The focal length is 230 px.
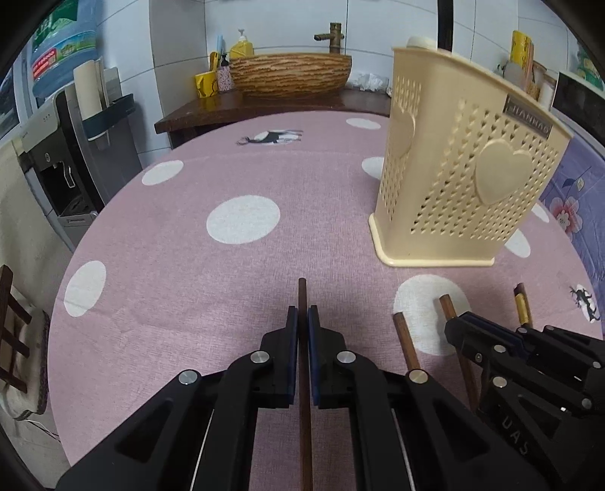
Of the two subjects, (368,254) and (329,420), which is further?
(368,254)

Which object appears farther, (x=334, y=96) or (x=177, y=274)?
(x=334, y=96)

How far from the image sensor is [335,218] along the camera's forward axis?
0.210 metres

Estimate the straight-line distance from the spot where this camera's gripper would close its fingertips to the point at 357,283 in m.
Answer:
0.054

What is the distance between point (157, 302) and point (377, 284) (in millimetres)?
168

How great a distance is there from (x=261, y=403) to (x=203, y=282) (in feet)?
0.393

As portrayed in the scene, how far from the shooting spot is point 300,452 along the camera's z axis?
8.6 cm

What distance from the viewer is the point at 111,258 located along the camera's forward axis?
0.583 ft

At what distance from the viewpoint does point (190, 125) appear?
20.56 inches

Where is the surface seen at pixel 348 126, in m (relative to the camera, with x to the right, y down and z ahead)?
(0.085, -0.242, 0.387)

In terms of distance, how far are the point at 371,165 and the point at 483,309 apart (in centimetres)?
21.9

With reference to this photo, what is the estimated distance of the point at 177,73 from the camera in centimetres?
52.5

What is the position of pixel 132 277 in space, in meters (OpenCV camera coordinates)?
(-0.152, 0.021, 0.165)

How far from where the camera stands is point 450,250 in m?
0.162

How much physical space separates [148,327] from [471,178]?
23.9cm

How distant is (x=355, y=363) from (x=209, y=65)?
1.113 m

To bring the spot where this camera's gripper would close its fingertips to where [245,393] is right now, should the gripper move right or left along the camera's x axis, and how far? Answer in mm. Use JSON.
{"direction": "left", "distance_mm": 18}

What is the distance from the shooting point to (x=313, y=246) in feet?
0.617

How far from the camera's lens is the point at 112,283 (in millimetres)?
159

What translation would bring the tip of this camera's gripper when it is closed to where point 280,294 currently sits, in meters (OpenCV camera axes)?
(-0.015, -0.006, 0.028)

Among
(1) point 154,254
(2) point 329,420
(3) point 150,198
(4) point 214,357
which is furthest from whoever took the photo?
(3) point 150,198

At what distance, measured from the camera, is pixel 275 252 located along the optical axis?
184 millimetres

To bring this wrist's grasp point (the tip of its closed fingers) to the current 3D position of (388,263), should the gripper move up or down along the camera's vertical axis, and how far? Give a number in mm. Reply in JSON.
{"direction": "up", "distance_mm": 28}

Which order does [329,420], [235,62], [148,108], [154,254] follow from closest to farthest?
[329,420] < [154,254] < [235,62] < [148,108]

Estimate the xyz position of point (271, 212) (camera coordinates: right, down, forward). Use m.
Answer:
(-0.030, -0.039, 0.216)

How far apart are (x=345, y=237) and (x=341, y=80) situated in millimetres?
597

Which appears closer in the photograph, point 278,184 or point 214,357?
point 214,357
